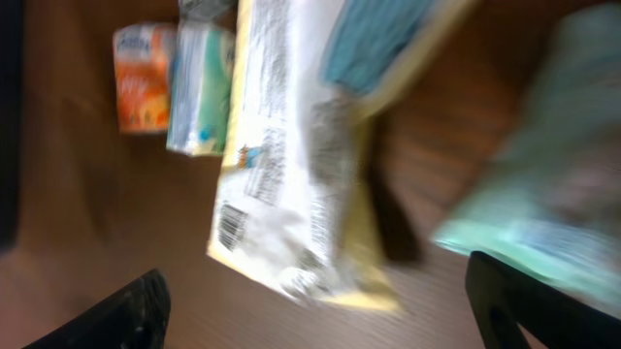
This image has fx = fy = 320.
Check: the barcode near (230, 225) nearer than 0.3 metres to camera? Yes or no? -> yes
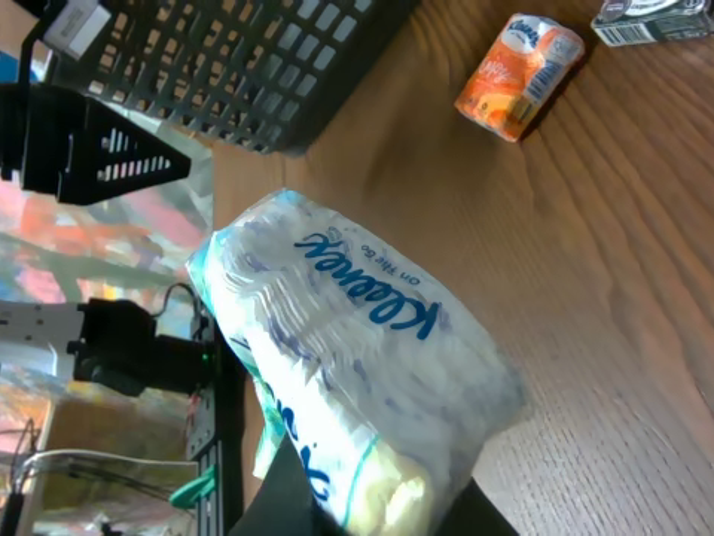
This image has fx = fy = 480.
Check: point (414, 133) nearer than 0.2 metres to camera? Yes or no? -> no
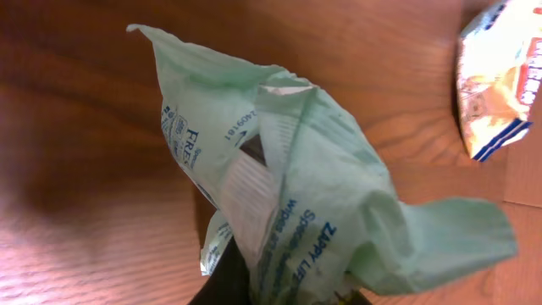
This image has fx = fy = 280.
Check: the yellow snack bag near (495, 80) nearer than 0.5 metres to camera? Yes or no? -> yes
